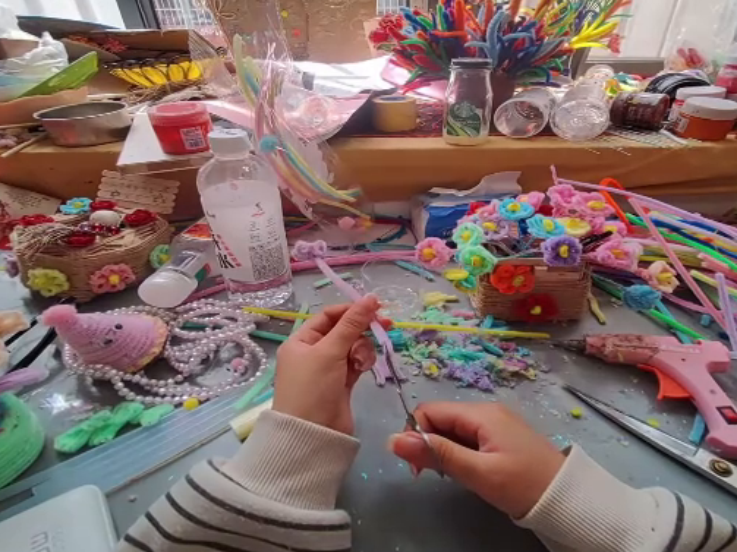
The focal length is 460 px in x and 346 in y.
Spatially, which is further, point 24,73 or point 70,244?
point 24,73

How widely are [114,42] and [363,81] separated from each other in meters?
0.481

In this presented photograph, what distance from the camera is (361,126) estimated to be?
55.6 cm

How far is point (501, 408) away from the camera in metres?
0.276

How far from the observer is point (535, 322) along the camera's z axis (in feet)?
1.407

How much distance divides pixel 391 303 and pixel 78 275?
0.952 ft

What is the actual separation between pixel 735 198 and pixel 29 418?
2.621ft

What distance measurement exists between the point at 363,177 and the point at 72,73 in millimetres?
450

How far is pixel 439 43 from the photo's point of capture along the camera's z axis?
52.1 cm

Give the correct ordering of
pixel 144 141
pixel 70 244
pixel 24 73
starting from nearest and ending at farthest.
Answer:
pixel 70 244 < pixel 144 141 < pixel 24 73

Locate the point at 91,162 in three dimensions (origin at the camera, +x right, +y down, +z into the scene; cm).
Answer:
(-33.6, -18.6, 56.2)

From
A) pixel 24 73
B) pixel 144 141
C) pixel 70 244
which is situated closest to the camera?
pixel 70 244

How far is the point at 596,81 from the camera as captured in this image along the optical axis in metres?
0.677

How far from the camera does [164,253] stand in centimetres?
49.3

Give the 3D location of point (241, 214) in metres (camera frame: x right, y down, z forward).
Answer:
(-0.102, -0.067, 0.377)

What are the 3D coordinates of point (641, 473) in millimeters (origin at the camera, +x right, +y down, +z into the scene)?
(170, 159, 316)

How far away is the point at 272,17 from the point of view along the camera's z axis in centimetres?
91.1

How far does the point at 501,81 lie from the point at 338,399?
555 mm

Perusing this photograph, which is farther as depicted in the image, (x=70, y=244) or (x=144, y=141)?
(x=144, y=141)

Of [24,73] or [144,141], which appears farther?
[24,73]

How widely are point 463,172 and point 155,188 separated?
35.2 cm

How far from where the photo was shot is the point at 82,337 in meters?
0.362

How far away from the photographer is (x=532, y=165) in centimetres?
52.0
